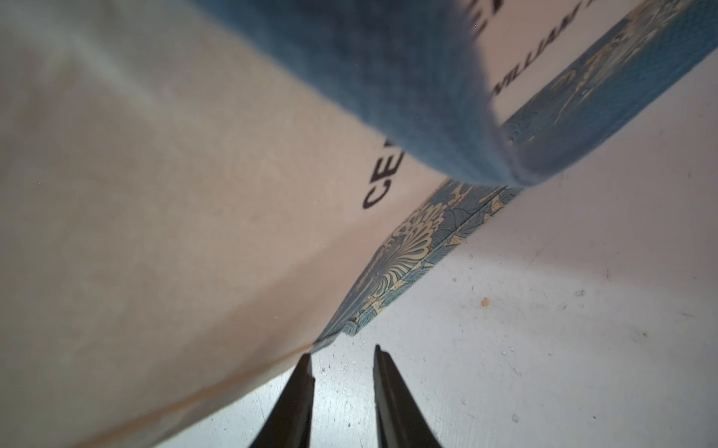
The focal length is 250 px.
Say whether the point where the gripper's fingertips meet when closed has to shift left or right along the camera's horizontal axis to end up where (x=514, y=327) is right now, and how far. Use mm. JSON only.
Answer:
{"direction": "right", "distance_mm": 126}

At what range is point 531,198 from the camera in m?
0.197

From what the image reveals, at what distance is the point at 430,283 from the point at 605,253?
4.88 inches

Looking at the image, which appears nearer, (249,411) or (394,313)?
(394,313)

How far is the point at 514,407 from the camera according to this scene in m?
0.183

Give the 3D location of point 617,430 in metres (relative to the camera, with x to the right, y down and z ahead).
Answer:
(0.180, 0.129, 0.167)

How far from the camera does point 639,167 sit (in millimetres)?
183

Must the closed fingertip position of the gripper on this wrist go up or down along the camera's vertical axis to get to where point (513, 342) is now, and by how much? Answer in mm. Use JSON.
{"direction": "down", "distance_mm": 32}

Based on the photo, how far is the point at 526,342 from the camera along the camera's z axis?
7.33 inches

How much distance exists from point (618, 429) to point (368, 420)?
0.170 meters

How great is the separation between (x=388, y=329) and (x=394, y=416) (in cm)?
15.1

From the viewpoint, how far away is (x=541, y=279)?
189mm

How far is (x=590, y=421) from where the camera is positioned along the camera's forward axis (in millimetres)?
171

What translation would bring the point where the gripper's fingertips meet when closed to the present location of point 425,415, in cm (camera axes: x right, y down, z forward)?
(6.1, 9.0, 10.2)

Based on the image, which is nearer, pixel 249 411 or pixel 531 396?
pixel 531 396

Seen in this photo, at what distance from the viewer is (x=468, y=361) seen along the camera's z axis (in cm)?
19.4

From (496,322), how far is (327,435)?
0.165 metres

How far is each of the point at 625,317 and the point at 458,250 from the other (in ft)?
0.373

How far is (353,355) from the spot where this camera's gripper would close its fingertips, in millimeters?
134

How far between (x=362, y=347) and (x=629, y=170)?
0.239 m

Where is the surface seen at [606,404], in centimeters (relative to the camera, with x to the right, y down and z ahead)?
(17.6, 11.5, 17.0)

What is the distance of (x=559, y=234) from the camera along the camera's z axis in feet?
0.623

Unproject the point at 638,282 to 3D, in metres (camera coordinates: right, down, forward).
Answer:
(0.203, 0.038, 0.174)

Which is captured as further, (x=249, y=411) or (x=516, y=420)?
(x=249, y=411)

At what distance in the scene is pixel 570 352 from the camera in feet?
0.587
